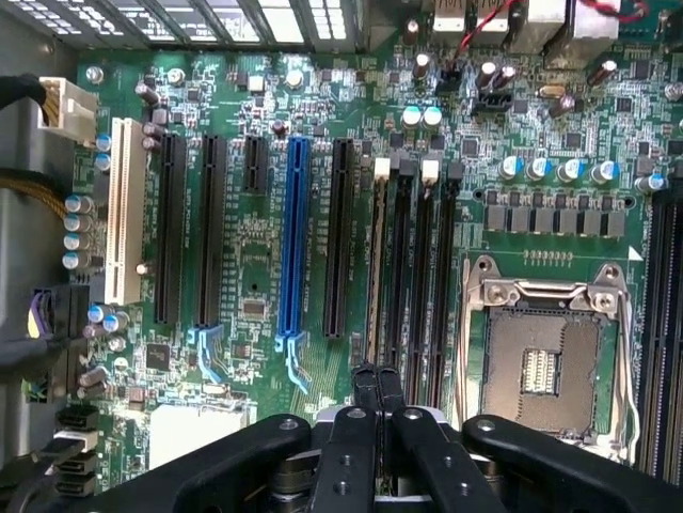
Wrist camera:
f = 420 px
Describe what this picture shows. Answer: A black robotic gripper reaches over a green computer motherboard with several expansion slots, memory slots and an empty processor socket.
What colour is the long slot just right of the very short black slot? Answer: That slot is blue.
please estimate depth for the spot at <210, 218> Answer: 196 mm
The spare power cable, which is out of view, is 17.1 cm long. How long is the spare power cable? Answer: The spare power cable is 17.1 cm long.
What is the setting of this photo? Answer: Inside an open computer case
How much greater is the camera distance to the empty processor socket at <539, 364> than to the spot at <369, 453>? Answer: 102 mm
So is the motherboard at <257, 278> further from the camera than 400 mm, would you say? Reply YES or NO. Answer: NO
